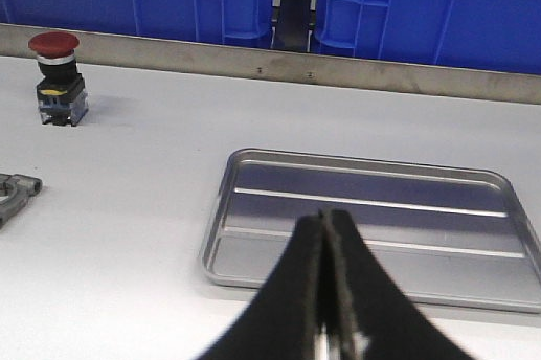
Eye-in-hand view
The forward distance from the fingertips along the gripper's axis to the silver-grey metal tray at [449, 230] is 23.6 cm.
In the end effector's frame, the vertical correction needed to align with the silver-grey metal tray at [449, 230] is 15.0 cm down.
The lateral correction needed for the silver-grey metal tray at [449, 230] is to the right.
